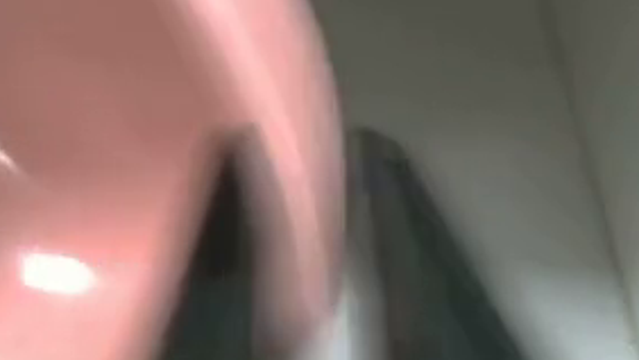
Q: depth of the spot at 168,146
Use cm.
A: ~14 centimetres
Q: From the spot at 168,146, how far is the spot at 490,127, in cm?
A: ~41 centimetres
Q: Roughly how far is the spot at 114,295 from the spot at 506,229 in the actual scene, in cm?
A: ~33 centimetres
